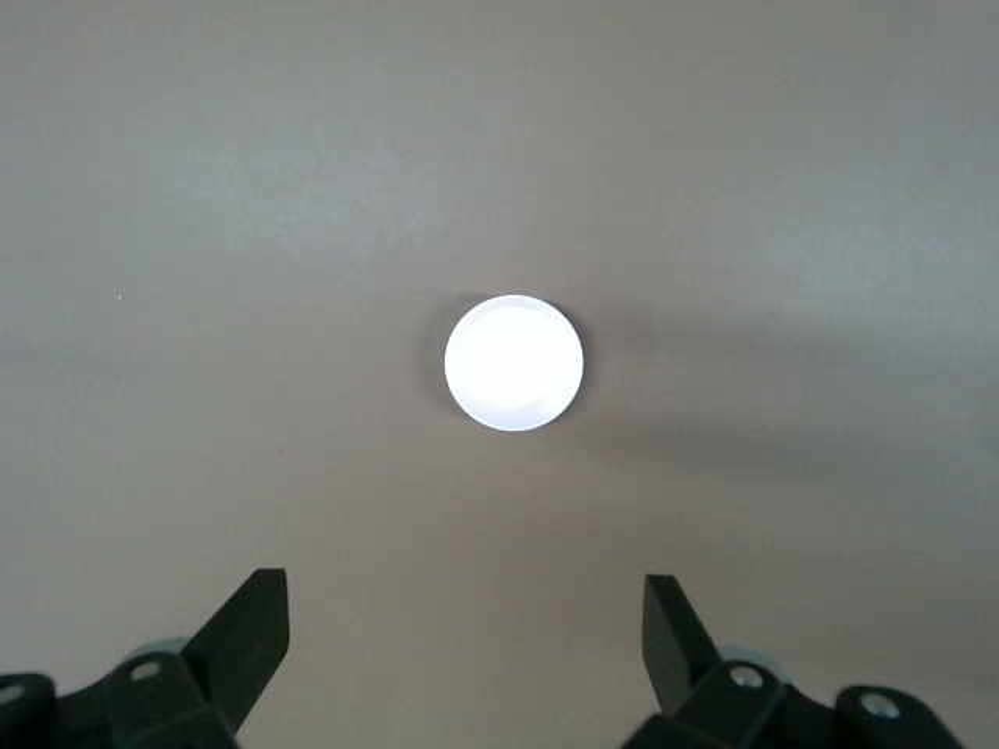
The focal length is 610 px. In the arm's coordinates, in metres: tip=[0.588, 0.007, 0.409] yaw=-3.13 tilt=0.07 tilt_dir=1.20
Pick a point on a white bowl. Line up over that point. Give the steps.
White bowl: pixel (514, 364)
Spot straight below the gripper: (504, 381)
Offset right in the image ≈ 0.009 m
Offset up in the image ≈ 0.016 m
Image right, in the arm's axes = (cos(yaw), sin(yaw)) = (cos(-3.13), sin(-3.13)) = (-1.000, -0.012)
Image up, in the arm's axes = (-sin(yaw), cos(yaw)) = (0.012, -1.000)
Move = offset right · image right + offset up · image up = 0.009 · (-1.000, -0.012) + 0.016 · (0.012, -1.000) = (-0.009, -0.016) m
New position = tip + move = (0.588, 0.007) + (-0.009, -0.016) = (0.579, -0.009) m
Distance to move = √((-0.009)² + (-0.016)²) = 0.018 m
Already lined up (within 0.02 m)? 0.018 < 0.02, so yes
